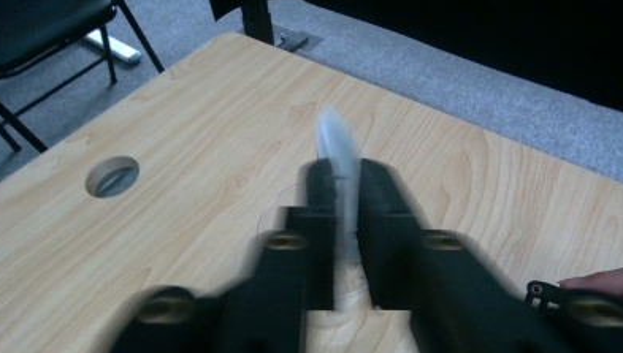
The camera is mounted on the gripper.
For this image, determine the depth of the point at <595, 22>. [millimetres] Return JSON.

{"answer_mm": 959}

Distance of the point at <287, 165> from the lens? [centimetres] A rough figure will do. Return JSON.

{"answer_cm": 33}

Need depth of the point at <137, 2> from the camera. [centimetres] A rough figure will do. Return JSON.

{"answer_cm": 189}

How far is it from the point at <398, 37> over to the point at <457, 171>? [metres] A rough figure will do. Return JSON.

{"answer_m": 1.36}

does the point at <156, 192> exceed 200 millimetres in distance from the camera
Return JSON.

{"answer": true}

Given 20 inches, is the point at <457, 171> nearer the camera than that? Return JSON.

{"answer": true}

